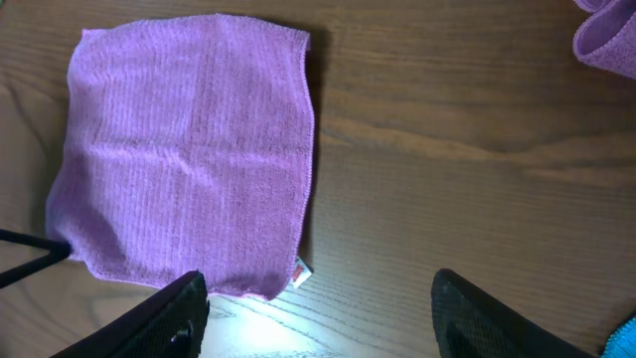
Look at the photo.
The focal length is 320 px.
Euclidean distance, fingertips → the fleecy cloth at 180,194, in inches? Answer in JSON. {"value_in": 10.8}
